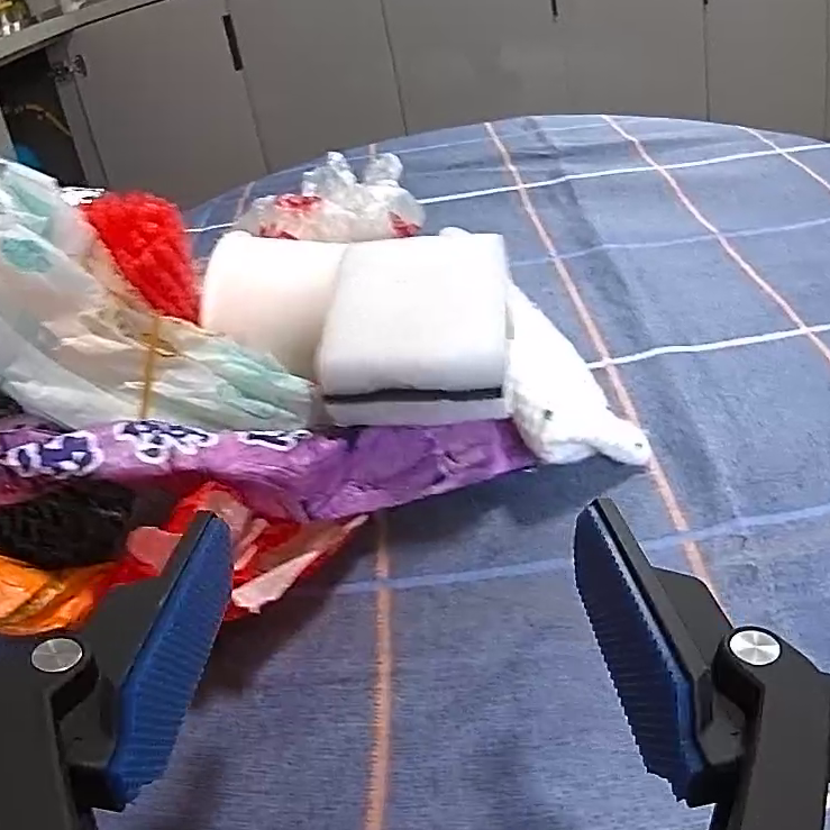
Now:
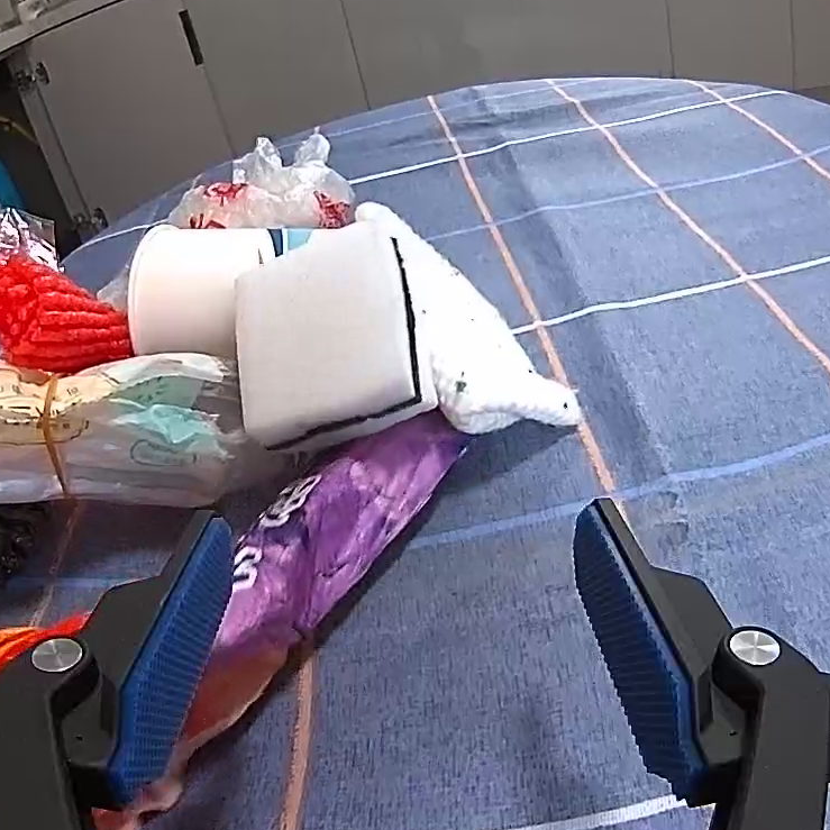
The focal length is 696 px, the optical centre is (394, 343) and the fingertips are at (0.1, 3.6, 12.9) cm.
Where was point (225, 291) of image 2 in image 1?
[303, 304]
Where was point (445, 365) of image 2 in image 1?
[530, 393]
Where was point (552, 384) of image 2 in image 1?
[624, 422]
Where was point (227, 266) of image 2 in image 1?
[304, 278]
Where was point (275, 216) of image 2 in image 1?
[350, 232]
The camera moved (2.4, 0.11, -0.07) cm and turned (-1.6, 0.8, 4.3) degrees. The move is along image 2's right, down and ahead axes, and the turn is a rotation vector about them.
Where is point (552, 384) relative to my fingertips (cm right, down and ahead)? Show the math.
Match in image 1: (624, 422)
Lens distortion: too large to triangulate
Depth ≈ 21.6 cm
Right of the camera = (x - centre x) × depth / focal length = (552 - 394) × 21.6 / 696 = 4.9 cm
Down from the camera = (y - centre y) × depth / focal length = (384 - 343) × 21.6 / 696 = 1.3 cm
From the fingertips = (right, down, depth) - fingertips = (4.9, 1.3, 21.6) - (0.1, 3.6, 12.9) = (4.8, -2.3, 8.7) cm
Between the fingers? no
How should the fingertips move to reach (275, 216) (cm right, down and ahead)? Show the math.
Match in image 1: (350, 232)
Lens distortion: small
Corrected for the turn = (350, 232) rotated by (1.6, -0.8, -4.3) degrees = (331, 216)
Disparity in x = 331 - 275 = 56 px
Pixels from centre = 331 - 394 = -63 px
Depth = (focal length × move right - pixels from centre × move ahead) / disparity = (696 × 2.4 - (-63) × (-0.07)) / 56 = (1670.4 - 4.41) / 56 = 1665.99 / 56 = 29.7 cm
Right of the camera ≈ -5.2 cm
Down from the camera ≈ -5.6 cm
From the fingertips = (right, down, depth) - fingertips = (-5.2, -5.6, 29.7) - (0.1, 3.6, 12.9) = (-5.3, -9.2, 16.8) cm
Between the fingers? no
